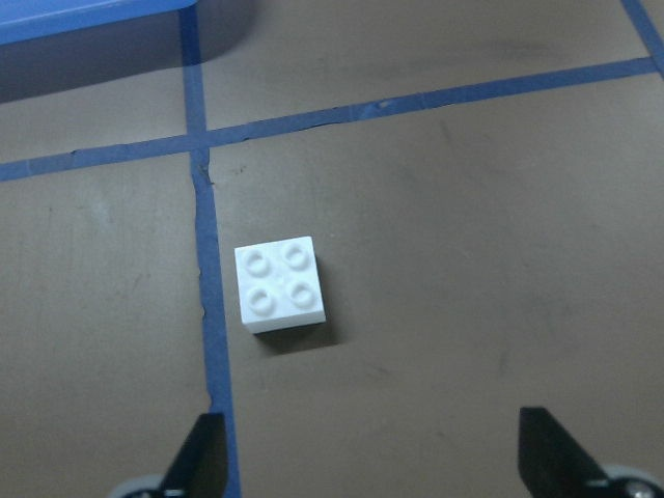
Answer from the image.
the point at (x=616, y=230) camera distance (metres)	0.21
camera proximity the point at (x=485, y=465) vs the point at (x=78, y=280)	point at (x=485, y=465)
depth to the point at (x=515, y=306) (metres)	0.20
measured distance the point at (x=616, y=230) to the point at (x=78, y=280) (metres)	0.24
